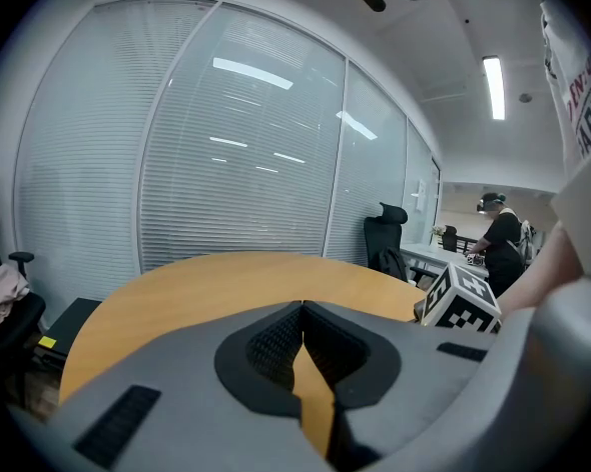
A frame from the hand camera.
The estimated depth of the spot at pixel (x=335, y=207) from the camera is 100.1 centimetres.
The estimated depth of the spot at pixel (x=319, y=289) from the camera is 48.3 centimetres.
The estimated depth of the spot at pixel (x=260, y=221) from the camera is 80.2 centimetres.
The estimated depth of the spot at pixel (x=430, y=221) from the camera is 223.4 centimetres.
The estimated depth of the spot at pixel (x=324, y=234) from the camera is 101.3 centimetres.
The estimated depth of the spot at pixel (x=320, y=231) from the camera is 99.5 centimetres.
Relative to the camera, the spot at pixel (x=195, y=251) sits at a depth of 67.9 centimetres.
